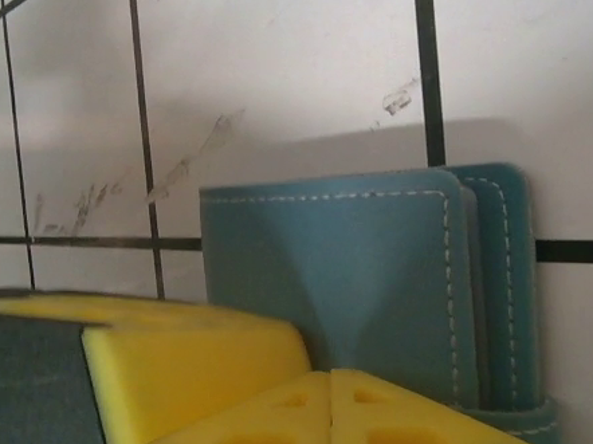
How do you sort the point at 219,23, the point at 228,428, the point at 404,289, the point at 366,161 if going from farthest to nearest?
1. the point at 219,23
2. the point at 366,161
3. the point at 404,289
4. the point at 228,428

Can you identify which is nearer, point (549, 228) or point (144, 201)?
point (549, 228)

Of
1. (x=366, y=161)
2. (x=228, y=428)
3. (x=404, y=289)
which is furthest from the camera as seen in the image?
(x=366, y=161)

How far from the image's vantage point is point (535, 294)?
8.9 cm

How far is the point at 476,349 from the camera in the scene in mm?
91

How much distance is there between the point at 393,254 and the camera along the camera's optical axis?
0.092 metres

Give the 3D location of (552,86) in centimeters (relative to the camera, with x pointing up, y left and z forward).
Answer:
(2.3, -4.3, 8.7)

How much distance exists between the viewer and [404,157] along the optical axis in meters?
0.107

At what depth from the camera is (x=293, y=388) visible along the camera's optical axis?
3.27 inches

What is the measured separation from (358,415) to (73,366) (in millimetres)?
45

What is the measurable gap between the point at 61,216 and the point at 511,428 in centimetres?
18.6

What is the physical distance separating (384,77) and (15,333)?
0.082 meters

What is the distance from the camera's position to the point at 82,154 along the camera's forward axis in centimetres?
19.7

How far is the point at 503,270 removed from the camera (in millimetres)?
90

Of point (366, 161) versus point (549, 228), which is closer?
point (549, 228)

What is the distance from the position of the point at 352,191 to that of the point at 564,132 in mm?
37

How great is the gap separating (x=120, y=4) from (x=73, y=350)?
127mm

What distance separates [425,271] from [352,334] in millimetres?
20

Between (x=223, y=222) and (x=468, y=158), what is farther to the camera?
(x=223, y=222)

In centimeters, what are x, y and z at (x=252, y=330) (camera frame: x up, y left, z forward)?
(-2.0, 0.8, 9.8)

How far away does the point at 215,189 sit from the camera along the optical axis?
0.421 feet

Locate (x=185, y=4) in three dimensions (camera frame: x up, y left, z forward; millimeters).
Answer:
(61, 31, 148)

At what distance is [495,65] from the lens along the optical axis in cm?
9.2
